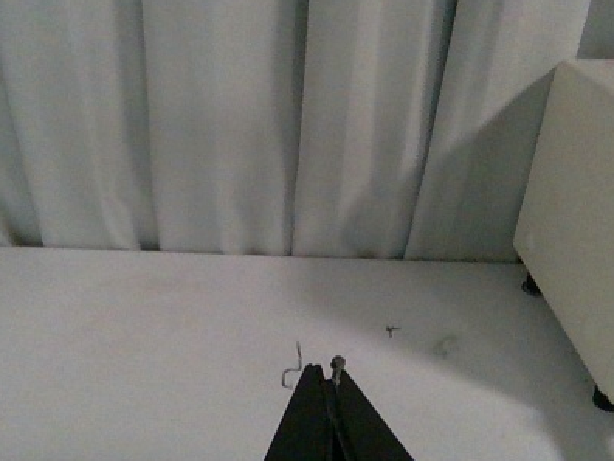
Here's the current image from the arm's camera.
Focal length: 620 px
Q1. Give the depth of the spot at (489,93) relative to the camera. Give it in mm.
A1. 505 mm

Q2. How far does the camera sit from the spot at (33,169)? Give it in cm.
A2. 53.1 cm

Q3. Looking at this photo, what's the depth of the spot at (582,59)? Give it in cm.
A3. 49.2 cm

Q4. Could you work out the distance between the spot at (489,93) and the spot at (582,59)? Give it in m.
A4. 0.071 m

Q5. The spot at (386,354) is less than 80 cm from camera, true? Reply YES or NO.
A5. YES

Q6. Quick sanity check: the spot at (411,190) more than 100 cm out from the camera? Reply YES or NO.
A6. NO

